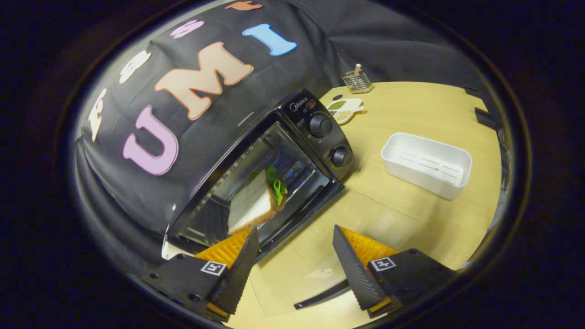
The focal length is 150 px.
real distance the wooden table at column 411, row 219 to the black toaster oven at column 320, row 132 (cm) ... 20
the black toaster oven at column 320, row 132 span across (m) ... 0.03
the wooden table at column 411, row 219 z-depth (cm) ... 16
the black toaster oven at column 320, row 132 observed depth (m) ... 0.19
